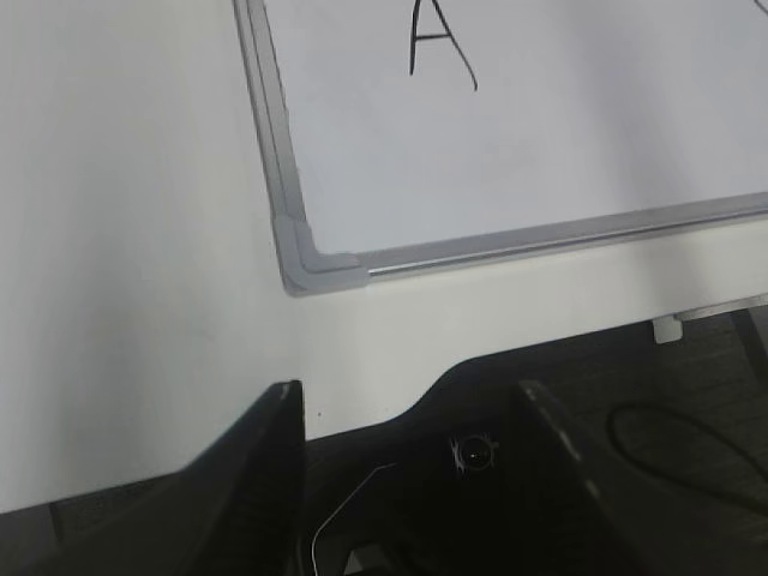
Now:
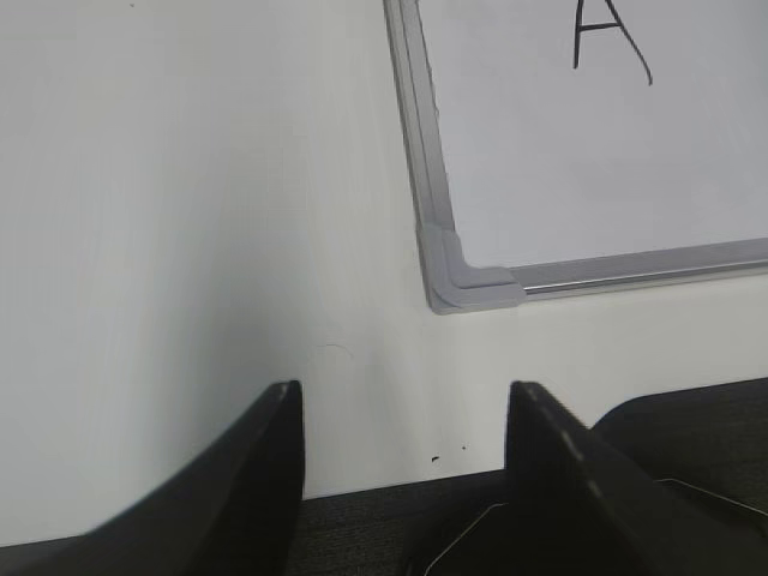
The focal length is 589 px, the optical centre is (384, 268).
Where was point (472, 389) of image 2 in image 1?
[324, 363]
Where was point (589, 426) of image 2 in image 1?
[427, 388]
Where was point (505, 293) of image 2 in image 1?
[353, 276]
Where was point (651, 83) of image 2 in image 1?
[476, 89]
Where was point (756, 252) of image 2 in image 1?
[560, 234]
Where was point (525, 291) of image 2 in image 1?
[369, 273]
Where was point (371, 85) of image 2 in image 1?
[223, 84]
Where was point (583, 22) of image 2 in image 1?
[418, 32]
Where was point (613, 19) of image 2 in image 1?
[444, 30]
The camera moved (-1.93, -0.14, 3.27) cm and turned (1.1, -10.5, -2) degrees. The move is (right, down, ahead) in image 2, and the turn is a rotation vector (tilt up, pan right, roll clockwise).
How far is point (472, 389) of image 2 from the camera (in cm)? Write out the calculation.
Match in image 1: (324, 363)
Lens distortion: small
Without the rotation = (324, 363) rotated by (-1.1, 10.5, 2) degrees = (429, 374)
Parallax in x = 429 − 472 = -43 px
Pixels from centre = 429 − 384 = 45 px
Depth = (focal length × move right − pixels from centre × move ahead) / parallax = (589 × (-1.93) − 45 × 3.27) / (-43) = (-1136.77 − 147.15) / (-43) = -1283.92 / (-43) = 29.9 cm
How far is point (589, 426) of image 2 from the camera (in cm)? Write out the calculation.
Match in image 1: (427, 388)
Lens distortion: small
Without the rotation = (427, 388) rotated by (-1.1, 10.5, 2) degrees = (534, 407)
Parallax in x = 534 − 589 = -55 px
Pixels from centre = 534 − 384 = 150 px
Depth = (focal length × move right − pixels from centre × move ahead) / parallax = (589 × (-1.93) − 150 × 3.27) / (-55) = (-1136.77 − 490.5) / (-55) = -1627.27 / (-55) = 29.6 cm
